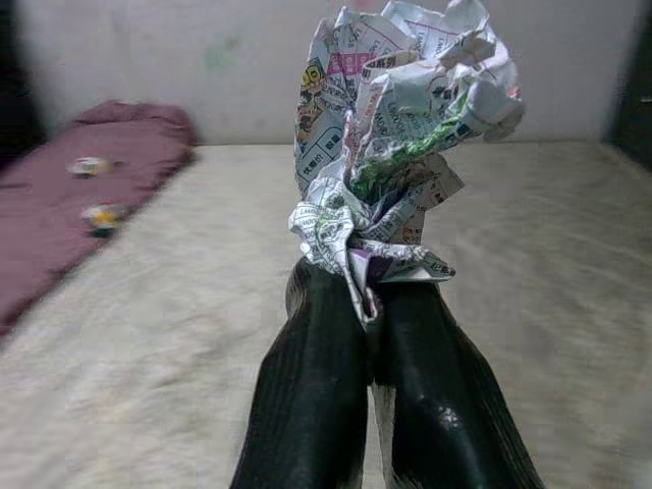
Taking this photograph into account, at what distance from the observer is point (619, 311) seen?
2.053 feet

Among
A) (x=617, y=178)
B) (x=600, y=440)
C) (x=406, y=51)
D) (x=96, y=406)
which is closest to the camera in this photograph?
(x=406, y=51)

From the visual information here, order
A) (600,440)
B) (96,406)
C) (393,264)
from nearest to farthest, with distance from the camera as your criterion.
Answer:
(393,264)
(600,440)
(96,406)

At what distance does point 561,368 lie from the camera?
1.807ft

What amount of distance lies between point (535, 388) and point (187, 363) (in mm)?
474

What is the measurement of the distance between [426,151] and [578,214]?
3.061 feet

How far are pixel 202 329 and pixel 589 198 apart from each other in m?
0.84

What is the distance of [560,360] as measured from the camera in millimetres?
562

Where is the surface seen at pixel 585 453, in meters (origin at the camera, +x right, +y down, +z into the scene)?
(0.287, 0.233, 0.457)

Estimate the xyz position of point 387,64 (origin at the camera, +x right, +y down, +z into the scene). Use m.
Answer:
(0.015, -0.041, 0.097)

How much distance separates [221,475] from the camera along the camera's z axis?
46.5cm

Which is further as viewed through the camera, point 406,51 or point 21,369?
point 21,369

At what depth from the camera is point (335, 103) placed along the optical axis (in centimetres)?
11.2

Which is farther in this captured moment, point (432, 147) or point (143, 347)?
point (143, 347)

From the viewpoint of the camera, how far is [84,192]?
104.4 centimetres

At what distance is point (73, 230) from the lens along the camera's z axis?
0.90 meters

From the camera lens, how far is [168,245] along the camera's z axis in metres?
0.87

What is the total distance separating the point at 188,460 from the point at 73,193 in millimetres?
828

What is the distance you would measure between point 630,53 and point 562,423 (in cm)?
99.2

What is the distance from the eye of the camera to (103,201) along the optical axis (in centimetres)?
98.0

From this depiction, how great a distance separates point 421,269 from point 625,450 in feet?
1.78

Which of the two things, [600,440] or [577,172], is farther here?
[577,172]

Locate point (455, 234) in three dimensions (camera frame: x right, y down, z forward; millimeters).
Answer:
(263, -14, 829)
